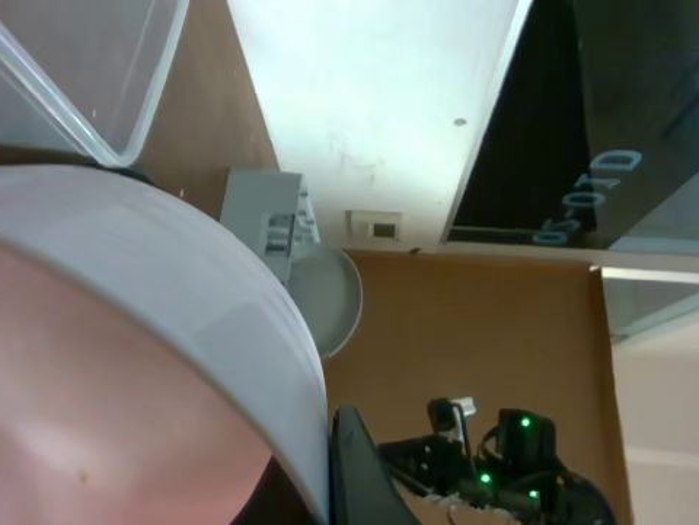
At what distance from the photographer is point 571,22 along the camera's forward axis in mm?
614

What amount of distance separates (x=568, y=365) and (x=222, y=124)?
913mm

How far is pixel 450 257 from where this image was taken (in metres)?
1.213

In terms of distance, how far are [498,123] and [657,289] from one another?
1040 mm

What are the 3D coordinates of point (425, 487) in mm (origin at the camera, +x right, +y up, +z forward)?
(94, -277, 584)

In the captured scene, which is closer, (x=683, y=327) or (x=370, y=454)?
(x=370, y=454)

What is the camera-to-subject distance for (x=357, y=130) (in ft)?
2.692

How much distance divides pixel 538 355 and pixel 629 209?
14.53 inches

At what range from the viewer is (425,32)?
62.7 centimetres

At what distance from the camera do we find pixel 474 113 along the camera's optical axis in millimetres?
761

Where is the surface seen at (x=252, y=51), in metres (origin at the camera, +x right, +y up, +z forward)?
(-0.140, 0.304, 0.677)

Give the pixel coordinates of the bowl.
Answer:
(82, 336)

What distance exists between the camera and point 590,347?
3.587 ft

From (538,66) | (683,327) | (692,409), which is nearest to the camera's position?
(538,66)

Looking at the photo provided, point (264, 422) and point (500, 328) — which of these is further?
point (500, 328)

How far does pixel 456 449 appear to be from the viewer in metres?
0.601

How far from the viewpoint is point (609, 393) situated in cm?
104.3

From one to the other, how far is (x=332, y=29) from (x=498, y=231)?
652 mm
